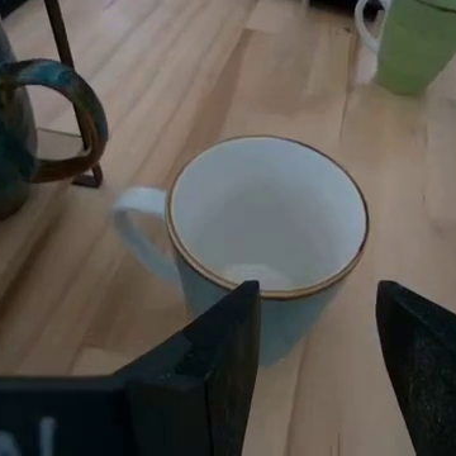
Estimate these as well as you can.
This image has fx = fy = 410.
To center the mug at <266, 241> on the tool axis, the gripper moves 2.4 cm to the left and 3.4 cm down.
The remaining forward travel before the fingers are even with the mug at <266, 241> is 13.6 cm.
